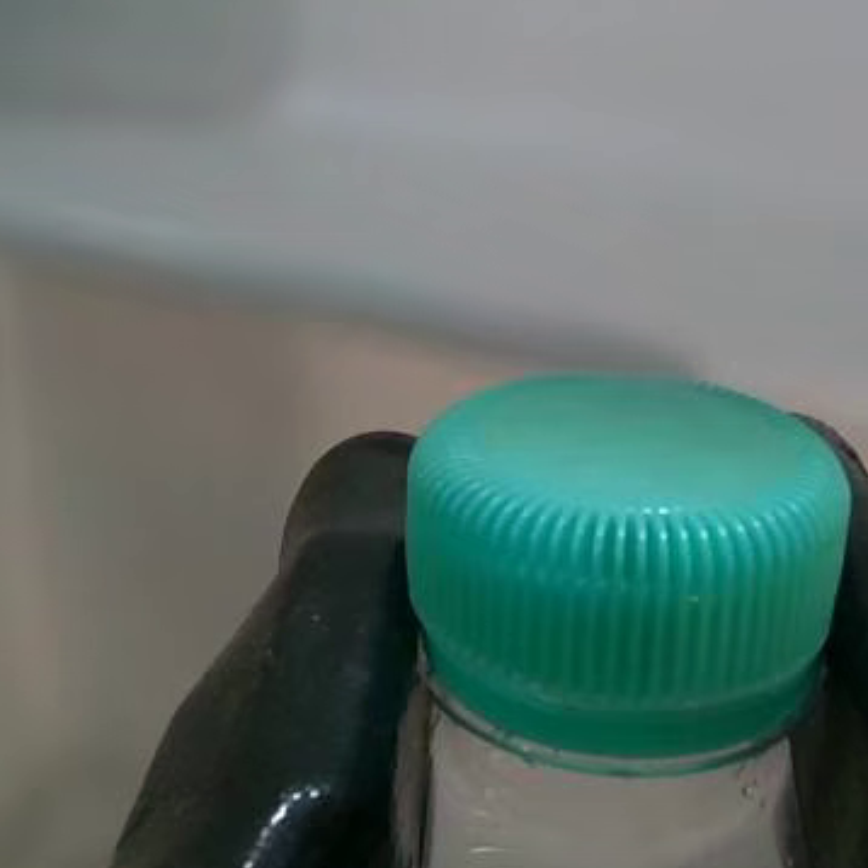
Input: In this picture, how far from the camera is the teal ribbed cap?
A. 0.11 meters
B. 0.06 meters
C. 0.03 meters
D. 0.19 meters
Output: B
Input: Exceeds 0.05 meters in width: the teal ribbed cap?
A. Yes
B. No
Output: B
